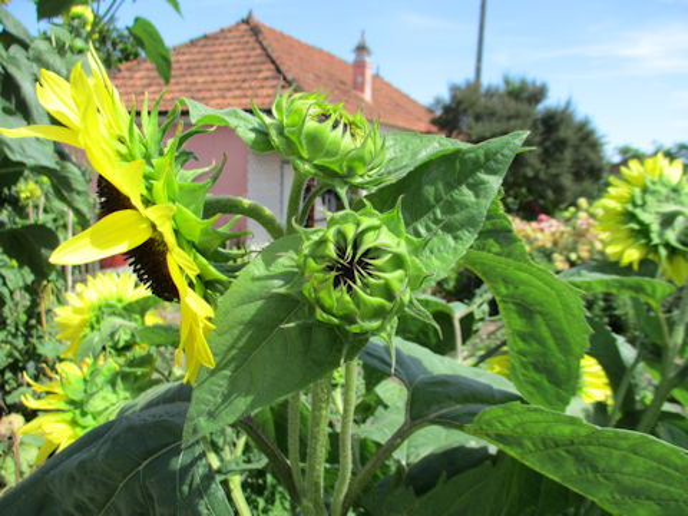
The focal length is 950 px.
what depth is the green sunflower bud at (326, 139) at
639 mm.

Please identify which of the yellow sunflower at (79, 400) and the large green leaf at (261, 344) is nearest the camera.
The large green leaf.

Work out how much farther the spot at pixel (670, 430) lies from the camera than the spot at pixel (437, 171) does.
230 mm.

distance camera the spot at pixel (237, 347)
598 mm.

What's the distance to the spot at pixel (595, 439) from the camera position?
620 mm.

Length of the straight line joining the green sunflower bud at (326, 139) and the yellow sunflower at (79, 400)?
448 mm.

